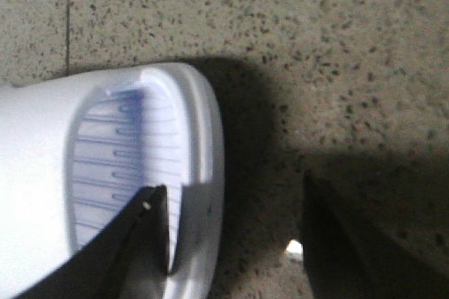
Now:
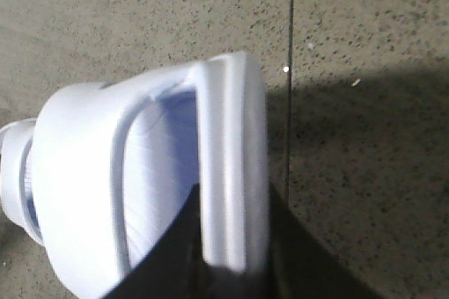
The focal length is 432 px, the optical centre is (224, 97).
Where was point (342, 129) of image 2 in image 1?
hidden
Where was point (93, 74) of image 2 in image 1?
out of view
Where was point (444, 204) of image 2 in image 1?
out of view
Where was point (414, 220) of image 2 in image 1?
out of view
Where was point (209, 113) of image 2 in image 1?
moved
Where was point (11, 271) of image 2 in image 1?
out of view
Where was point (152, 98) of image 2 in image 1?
moved
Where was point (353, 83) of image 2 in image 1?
hidden
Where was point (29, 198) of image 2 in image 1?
out of view
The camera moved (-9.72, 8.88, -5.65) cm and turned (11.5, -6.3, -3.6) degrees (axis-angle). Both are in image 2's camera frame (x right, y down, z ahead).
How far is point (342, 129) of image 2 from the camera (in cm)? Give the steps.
Same point in image 1: hidden, so can't triangulate
Depth by eye ≈ 22.8 cm
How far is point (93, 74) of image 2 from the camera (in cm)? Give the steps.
Same point in image 1: out of view, so can't triangulate
Depth by eye ≈ 42.1 cm
